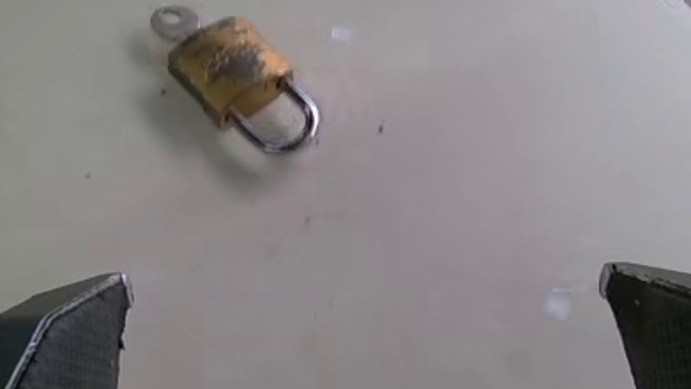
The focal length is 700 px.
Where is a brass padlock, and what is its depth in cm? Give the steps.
Pixel: (223, 61)
Endpoints: (203, 106), (267, 42)
Size in the image = sqrt((267 - 203)**2 + (106 - 42)**2) = 91 px
Real size ~ 2.4 cm
Distance from the camera = focal length * real size / size in the image = 700 * 2.4 / 91 = 18.5 cm
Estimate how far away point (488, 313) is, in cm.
15.6
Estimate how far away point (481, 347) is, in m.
0.15
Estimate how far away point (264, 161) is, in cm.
17.3
